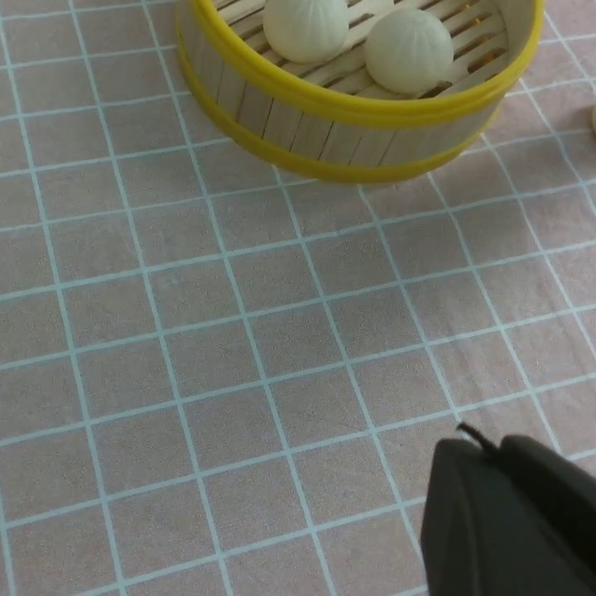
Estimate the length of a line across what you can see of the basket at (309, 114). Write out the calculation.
True size ≈ 18.6 cm
Edges: (191, 91), (507, 91)
Apparent size = 507 - 191 = 316 px
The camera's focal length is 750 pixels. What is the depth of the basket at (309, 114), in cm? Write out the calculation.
Distance = focal length · true size / apparent size = 750 · 18.6 / 316 = 44.1 cm
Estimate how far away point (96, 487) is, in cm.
36.6
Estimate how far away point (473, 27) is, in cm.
48.3
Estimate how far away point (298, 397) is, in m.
0.400
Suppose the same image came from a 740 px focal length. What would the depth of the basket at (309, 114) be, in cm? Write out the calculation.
Distance = focal length · true size / apparent size = 740 · 18.6 / 316 = 43.6 cm
